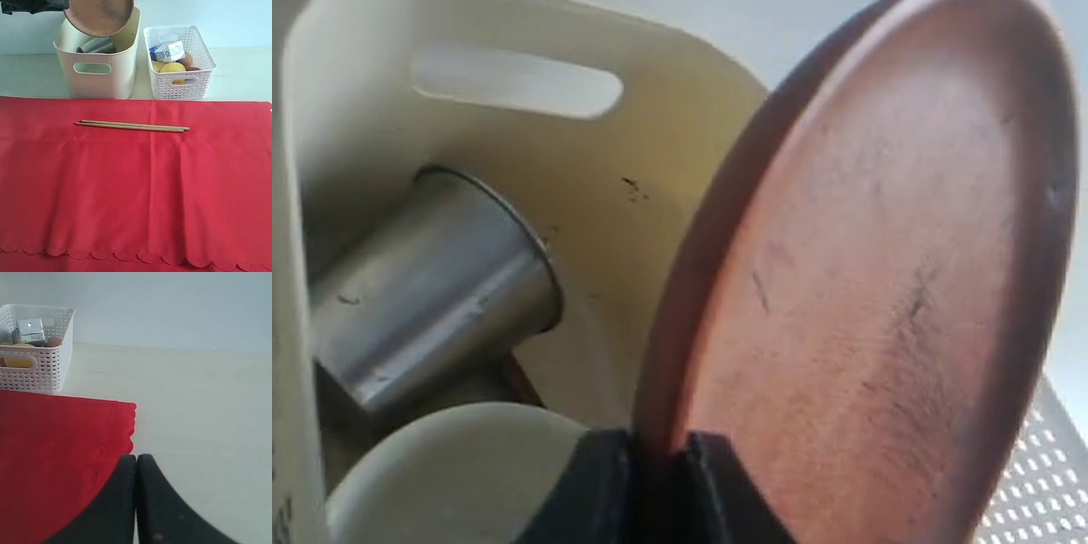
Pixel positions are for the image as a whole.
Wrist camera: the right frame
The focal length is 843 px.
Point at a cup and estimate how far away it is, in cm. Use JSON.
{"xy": [434, 292], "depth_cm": 28.6}
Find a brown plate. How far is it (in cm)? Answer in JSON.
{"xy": [878, 272], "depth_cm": 16.5}
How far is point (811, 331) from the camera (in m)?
0.15
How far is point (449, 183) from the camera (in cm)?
30.2
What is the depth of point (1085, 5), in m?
0.41
